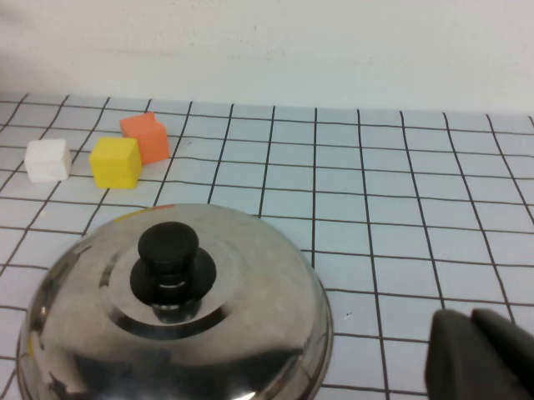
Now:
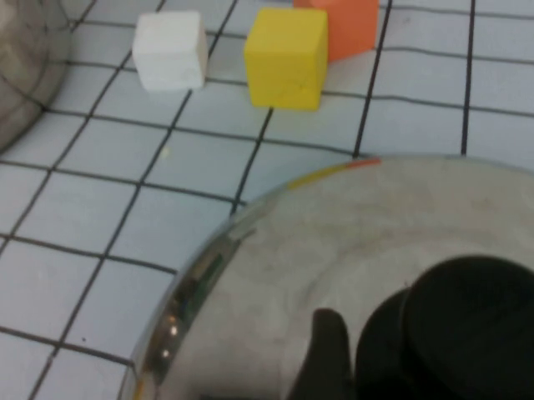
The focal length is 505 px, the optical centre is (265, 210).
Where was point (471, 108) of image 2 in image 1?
[215, 185]
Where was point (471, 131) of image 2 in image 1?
[213, 195]
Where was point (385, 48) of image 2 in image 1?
[175, 157]
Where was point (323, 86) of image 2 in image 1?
[139, 176]
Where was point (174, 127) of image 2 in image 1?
[49, 200]
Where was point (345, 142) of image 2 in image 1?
[148, 203]
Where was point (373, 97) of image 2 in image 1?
[166, 181]
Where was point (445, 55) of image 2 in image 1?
[207, 160]
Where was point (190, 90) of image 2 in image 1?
[59, 181]
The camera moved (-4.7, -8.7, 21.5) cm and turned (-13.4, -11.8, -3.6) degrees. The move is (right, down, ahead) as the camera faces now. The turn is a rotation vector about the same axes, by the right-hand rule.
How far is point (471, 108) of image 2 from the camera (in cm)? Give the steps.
In image 1: (215, 185)
Lens distortion: small
Without the rotation = (215, 185) rotated by (13.4, 11.8, 3.6) degrees = (325, 63)
Shift in x = 325 - 471 = -146 px
Pixels from centre = 325 - 265 = 60 px
Depth = (focal length × move right - pixels from centre × move ahead) / shift = (505 × (-4.7) - 60 × 21.5) / (-146) = (-2373.5 - 1290) / (-146) = -3663.5 / (-146) = 25.1 cm
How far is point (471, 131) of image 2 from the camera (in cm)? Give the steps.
In image 1: (213, 195)
Lens distortion: small
Without the rotation = (213, 195) rotated by (13.4, 11.8, 3.6) degrees = (323, 73)
Shift in x = 323 - 471 = -148 px
Pixels from centre = 323 - 265 = 58 px
Depth = (focal length × move right - pixels from centre × move ahead) / shift = (505 × (-4.7) - 58 × 21.5) / (-148) = (-2373.5 - 1247) / (-148) = -3620.5 / (-148) = 24.5 cm
